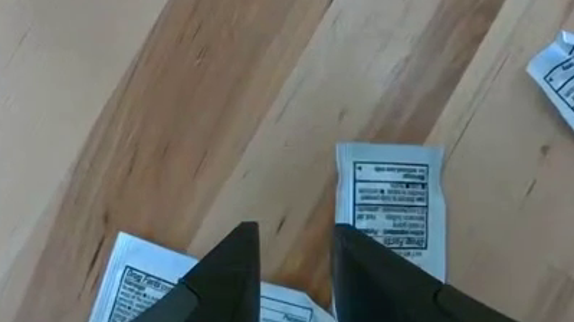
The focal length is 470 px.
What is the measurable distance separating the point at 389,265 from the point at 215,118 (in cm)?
7.4

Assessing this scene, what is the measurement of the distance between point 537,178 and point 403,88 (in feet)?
0.15

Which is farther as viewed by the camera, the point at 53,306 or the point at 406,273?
the point at 53,306

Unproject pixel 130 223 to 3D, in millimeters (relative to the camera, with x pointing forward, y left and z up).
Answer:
(136, 47, -19)

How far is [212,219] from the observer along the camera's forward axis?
0.446 feet

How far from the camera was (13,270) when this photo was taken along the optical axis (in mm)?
135

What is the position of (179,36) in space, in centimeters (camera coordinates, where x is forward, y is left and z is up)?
(14.0, 3.3, 3.8)

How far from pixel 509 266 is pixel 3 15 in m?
0.17

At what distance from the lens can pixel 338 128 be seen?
13.8 centimetres

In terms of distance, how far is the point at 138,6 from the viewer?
141mm

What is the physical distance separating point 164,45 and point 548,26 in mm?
113

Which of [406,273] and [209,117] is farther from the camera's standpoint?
[209,117]

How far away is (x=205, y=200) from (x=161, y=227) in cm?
1.5

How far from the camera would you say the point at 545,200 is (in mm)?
136

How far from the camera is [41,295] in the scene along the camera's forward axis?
135 millimetres

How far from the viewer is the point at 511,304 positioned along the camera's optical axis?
0.13 meters

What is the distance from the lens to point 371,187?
0.14m

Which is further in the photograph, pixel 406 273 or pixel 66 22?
pixel 66 22

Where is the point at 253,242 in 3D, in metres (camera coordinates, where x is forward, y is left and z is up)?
(0.093, 0.007, -0.016)

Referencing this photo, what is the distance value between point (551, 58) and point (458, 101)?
0.03 meters

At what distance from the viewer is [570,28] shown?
5.50 inches
